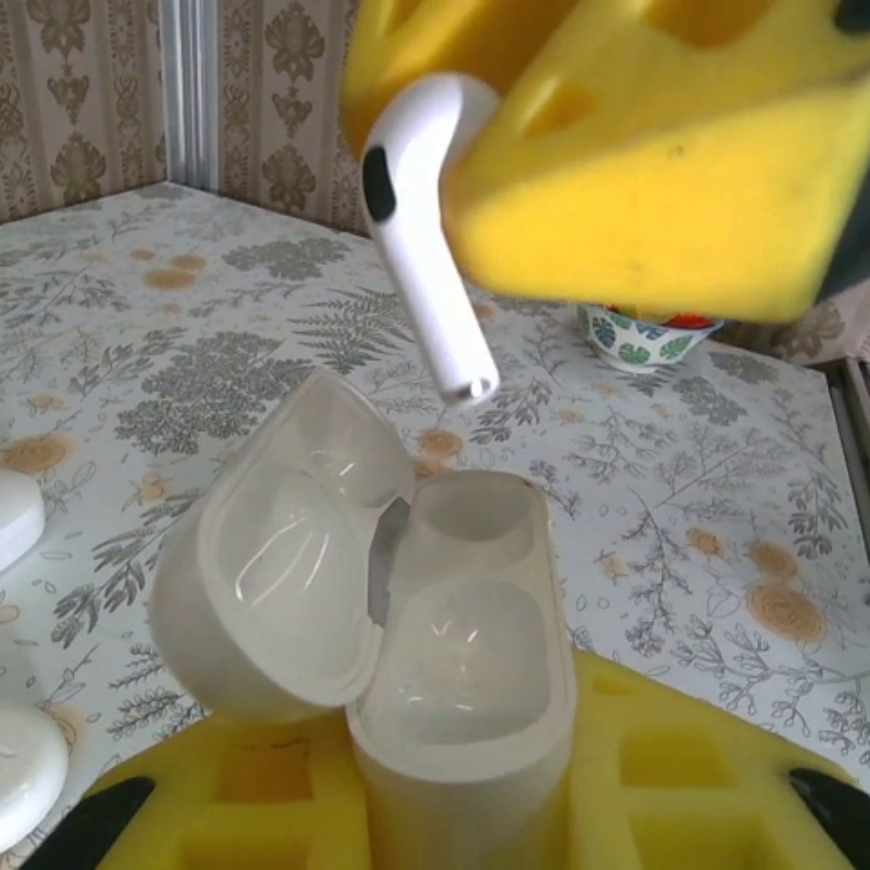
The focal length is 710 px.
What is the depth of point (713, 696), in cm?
30.5
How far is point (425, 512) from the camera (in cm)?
9.5
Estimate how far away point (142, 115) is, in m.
0.729
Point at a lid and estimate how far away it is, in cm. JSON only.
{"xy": [267, 611], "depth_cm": 6.0}
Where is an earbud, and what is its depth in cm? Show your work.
Position in the image: (437, 113)
Opposite edges: (430, 77), (430, 372)
Apparent size = 372 - 77 = 295 px
Real size ≈ 2.8 cm
Depth = focal length * real size / apparent size = 710 * 2.8 / 295 = 6.7 cm
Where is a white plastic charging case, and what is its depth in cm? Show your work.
Position in the image: (319, 584)
Opposite edges: (199, 502), (574, 708)
Apparent size = sqrt((574 - 199)^2 + (708 - 502)^2) = 428 px
Real size ≈ 3.8 cm
Depth = focal length * real size / apparent size = 710 * 3.8 / 428 = 6.3 cm
